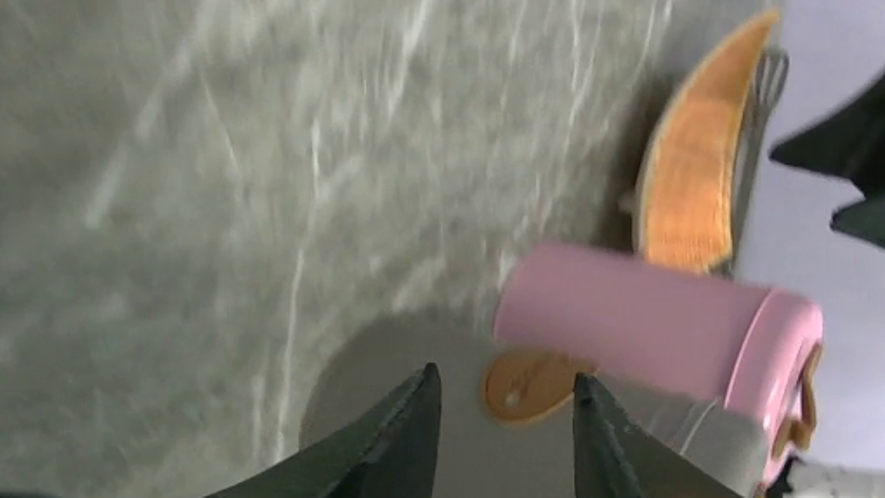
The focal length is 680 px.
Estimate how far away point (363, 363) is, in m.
0.294
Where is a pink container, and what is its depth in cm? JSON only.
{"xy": [705, 337], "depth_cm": 33.7}
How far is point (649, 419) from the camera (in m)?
0.245
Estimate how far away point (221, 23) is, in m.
0.211
